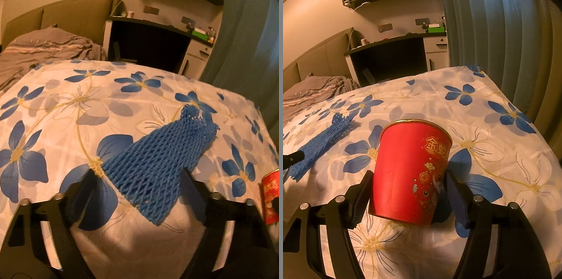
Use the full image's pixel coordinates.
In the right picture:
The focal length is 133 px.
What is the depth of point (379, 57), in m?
1.200
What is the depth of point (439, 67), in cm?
104.6
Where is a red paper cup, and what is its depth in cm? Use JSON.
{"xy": [411, 172], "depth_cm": 9.4}
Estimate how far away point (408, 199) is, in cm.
8.5
